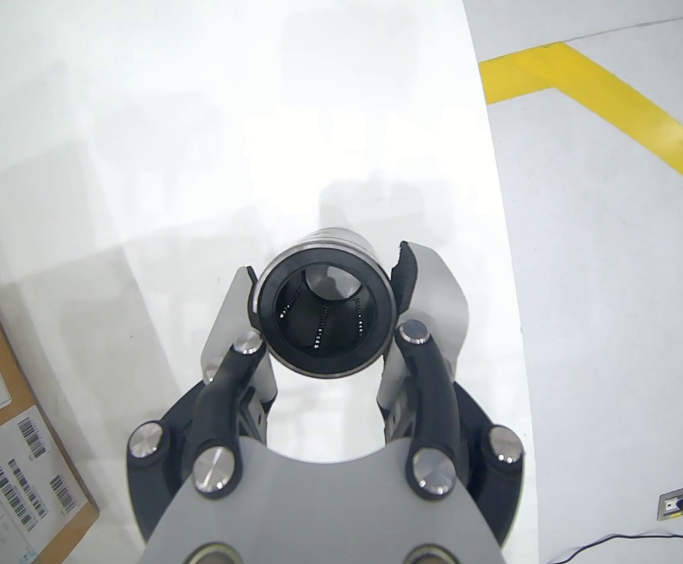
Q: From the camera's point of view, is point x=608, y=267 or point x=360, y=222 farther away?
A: point x=608, y=267
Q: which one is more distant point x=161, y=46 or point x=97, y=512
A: point x=97, y=512
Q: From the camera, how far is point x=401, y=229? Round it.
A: 16 cm
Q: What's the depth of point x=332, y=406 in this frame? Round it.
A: 19 cm
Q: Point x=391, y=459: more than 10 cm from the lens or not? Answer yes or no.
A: no
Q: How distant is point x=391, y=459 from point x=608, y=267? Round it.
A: 92 cm
